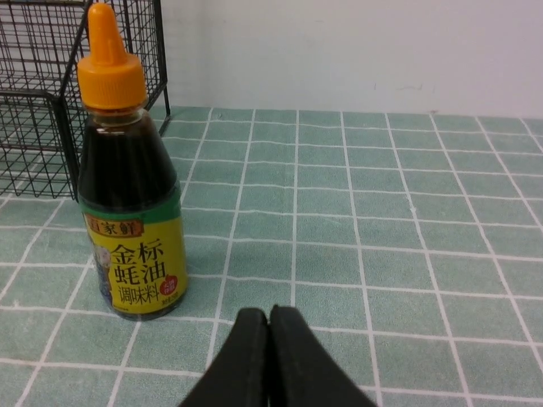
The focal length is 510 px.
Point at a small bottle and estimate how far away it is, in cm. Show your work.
Pixel: (129, 190)
Opposite edges: (80, 171), (166, 151)
Size in pixels = sqrt((166 - 80)^2 + (171 - 151)^2) = 88 px
Real size: about 4.7 cm
Depth = focal length * real size / size in pixels = 510 * 4.7 / 88 = 27.2 cm
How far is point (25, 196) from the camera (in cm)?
43.7
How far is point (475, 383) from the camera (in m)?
0.290
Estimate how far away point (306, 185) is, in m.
0.454
